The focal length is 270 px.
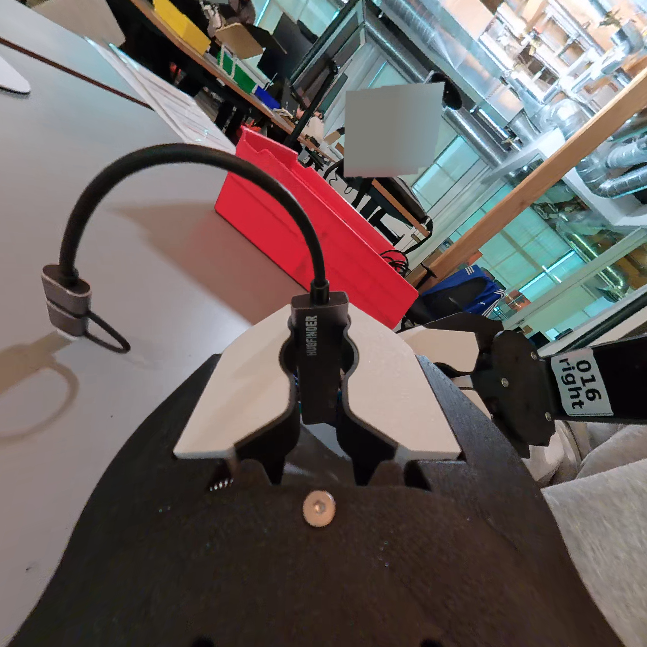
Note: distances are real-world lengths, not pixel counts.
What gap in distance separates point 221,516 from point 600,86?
14.837 ft

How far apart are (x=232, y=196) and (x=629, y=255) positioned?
492.8 cm

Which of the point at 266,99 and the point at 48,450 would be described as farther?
the point at 266,99

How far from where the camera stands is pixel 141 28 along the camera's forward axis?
1715 mm

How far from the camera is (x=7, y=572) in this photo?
0.285 ft

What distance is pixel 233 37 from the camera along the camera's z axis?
197.2 centimetres

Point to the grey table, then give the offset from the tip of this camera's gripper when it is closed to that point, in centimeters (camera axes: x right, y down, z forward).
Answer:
(122, 245), offset (-15.5, -5.1, 6.7)

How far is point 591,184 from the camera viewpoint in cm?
306.6

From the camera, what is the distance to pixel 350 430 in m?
0.072

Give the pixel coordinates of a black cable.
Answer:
(196, 159)

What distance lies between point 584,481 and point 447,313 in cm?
228.7

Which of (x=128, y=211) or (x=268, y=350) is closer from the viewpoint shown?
(x=268, y=350)

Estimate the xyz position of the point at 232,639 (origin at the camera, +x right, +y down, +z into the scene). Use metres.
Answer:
(-0.012, 0.043, 0.037)

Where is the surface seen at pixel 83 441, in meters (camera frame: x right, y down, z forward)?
(-0.106, 0.052, 0.120)

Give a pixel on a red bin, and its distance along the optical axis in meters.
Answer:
[350, 259], 0.339 meters

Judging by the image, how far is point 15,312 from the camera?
0.135 meters

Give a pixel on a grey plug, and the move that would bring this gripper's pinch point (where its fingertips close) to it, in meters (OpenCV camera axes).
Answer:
[65,305], offset (-0.111, 0.001, -0.025)

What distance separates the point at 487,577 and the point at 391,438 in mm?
28

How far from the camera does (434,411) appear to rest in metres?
0.072

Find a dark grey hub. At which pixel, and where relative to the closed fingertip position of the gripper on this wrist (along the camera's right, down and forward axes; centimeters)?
(319,353), offset (0.0, 2.2, -3.2)

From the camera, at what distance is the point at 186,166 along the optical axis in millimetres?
392
